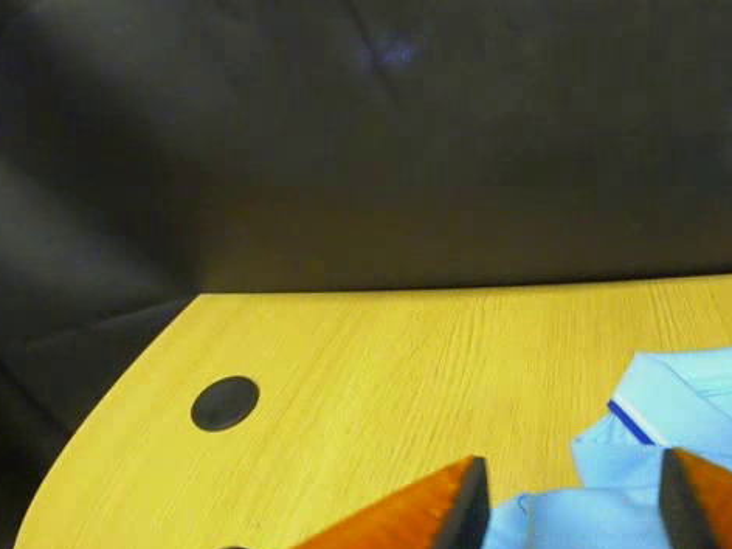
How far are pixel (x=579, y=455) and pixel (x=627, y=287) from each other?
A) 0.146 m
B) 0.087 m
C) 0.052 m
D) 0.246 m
A) 0.146 m
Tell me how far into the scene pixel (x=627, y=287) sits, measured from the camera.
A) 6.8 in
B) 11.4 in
B) 11.4 in
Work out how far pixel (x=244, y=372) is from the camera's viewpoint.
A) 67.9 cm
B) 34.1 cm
B) 34.1 cm
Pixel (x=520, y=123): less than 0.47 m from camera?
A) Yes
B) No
A) Yes
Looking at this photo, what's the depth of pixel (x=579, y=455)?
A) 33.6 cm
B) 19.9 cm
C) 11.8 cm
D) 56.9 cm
B) 19.9 cm
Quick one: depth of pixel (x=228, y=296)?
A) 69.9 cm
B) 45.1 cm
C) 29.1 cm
B) 45.1 cm
